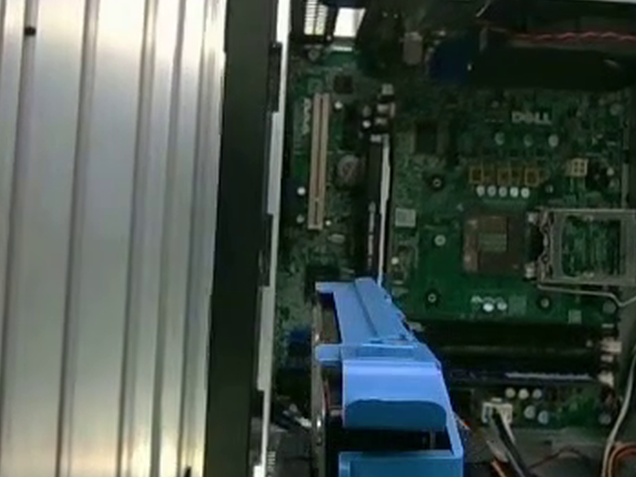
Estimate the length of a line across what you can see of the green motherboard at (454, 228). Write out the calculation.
Physical size ≈ 15.7 cm
Endpoints: (450, 326), (460, 86)
Apparent size = √((460 - 450)² + (326 - 86)²) = 240 px
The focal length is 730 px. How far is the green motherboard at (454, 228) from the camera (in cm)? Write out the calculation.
Distance from the camera = focal length × physical size / apparent size = 730 × 15.7 / 240 = 47.8 cm
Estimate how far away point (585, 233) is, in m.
0.475
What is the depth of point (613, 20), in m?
0.335
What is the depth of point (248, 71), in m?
0.311
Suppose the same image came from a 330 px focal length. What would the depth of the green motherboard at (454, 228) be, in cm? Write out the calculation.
Distance from the camera = focal length × physical size / apparent size = 330 × 15.7 / 240 = 21.6 cm
